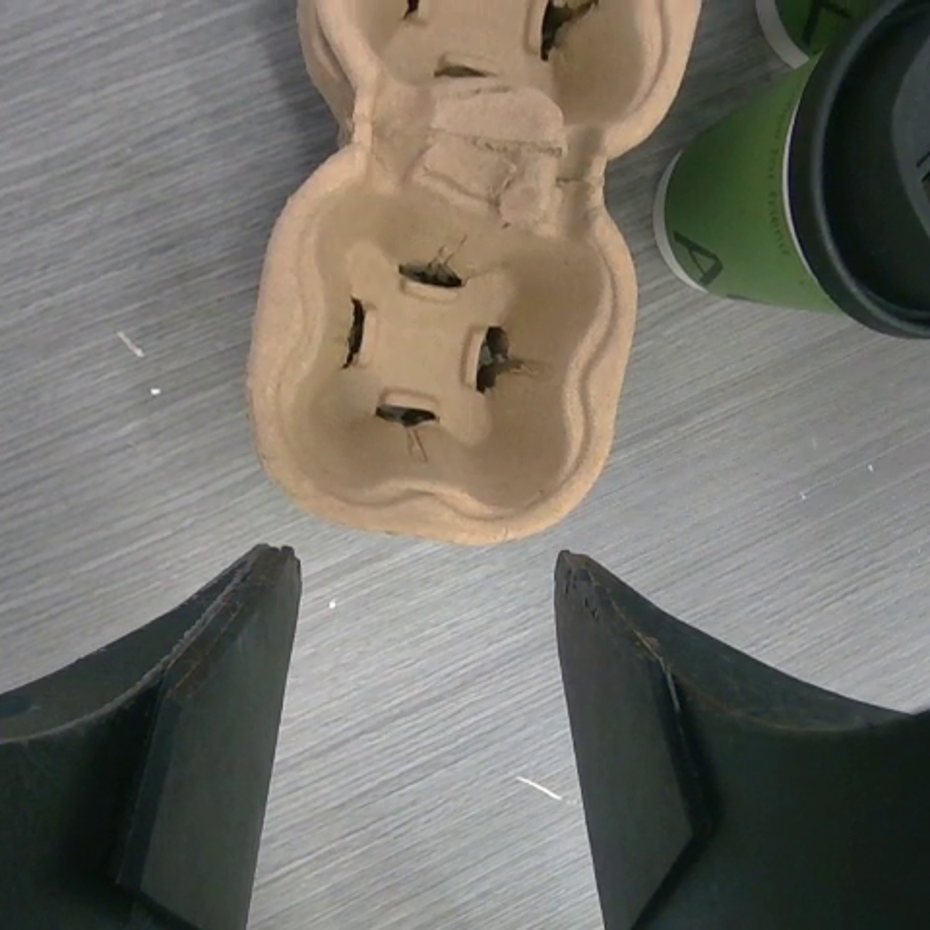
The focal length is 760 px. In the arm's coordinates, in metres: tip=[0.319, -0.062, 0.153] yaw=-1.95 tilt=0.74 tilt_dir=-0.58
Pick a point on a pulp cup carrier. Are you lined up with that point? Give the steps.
Pulp cup carrier: at (438, 330)
Going straight down, the gripper lands at: (383, 500)
Error right in the image ~ 0.023 m
Error up in the image ~ 0.047 m
Image right, in the arm's axes = (cos(yaw), sin(yaw)) = (cos(-1.95), sin(-1.95)) = (-0.370, -0.929)
Image up, in the arm's axes = (-sin(yaw), cos(yaw)) = (0.929, -0.370)
Move = error right * image right + error up * image up = 0.023 * (-0.370, -0.929) + 0.047 * (0.929, -0.370) = (0.035, -0.039) m
Target = tip + move = (0.319, -0.062) + (0.035, -0.039) = (0.354, -0.101) m
Distance to move = sqrt(0.035**2 + (-0.039)**2) = 0.052 m
Lined up (within 0.02 m)? 0.052 >= 0.02, so no
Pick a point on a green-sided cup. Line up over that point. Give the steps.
Green-sided cup: at (855, 185)
Going straight down, the gripper lands at: (383, 500)
Error right in the image ~ 0.109 m
Error up in the image ~ 0.081 m
Image right, in the arm's axes = (cos(yaw), sin(yaw)) = (cos(-1.95), sin(-1.95)) = (-0.370, -0.929)
Image up, in the arm's axes = (-sin(yaw), cos(yaw)) = (0.929, -0.370)
Move = error right * image right + error up * image up = 0.109 * (-0.370, -0.929) + 0.081 * (0.929, -0.370) = (0.035, -0.131) m
Target = tip + move = (0.319, -0.062) + (0.035, -0.131) = (0.354, -0.193) m
Distance to move = sqrt(0.035**2 + (-0.131)**2) = 0.136 m
Lined up already (within 0.02 m)? 0.136 >= 0.02, so no
